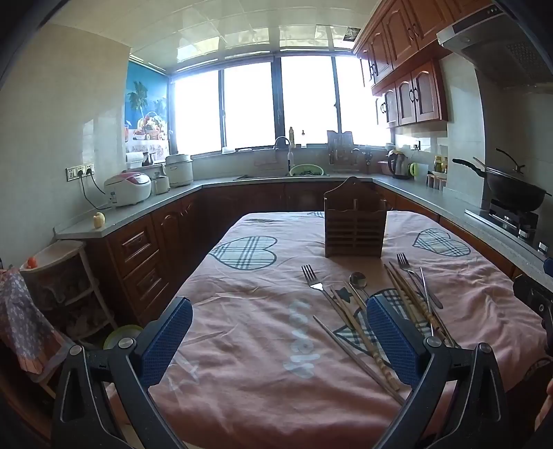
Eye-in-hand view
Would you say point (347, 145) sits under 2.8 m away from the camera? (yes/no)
yes

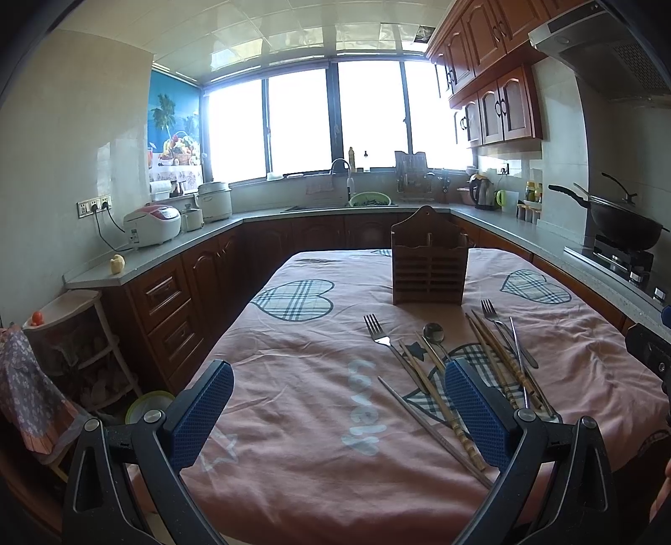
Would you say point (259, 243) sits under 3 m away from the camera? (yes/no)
yes

